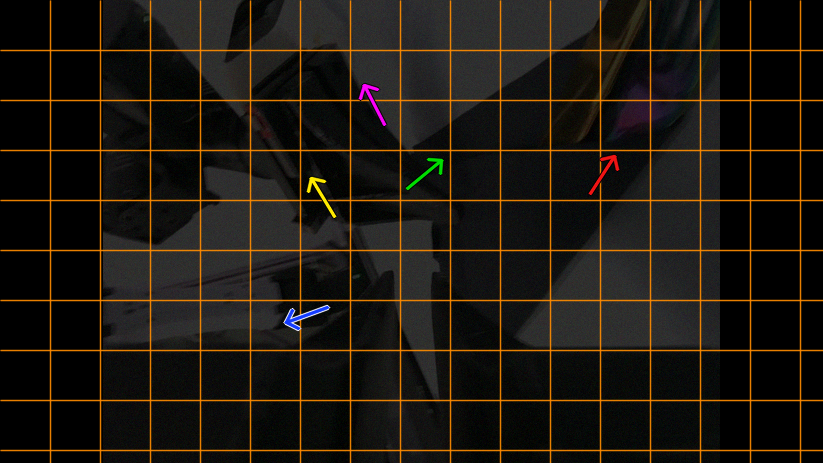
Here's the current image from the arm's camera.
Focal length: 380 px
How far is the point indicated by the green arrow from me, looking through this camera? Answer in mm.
Roughly 268 millimeters from the viewpoint.
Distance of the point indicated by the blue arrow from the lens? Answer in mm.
I'd say 539 millimeters.
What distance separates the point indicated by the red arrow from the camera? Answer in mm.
Estimated at 133 millimeters.
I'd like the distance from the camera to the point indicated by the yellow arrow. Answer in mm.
Around 246 millimeters.
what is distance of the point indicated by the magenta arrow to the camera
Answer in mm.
Approximately 395 millimeters.
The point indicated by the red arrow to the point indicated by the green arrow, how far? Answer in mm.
It comes to 147 millimeters.
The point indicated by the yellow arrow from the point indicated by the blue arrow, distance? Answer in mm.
Somewhere around 356 millimeters.
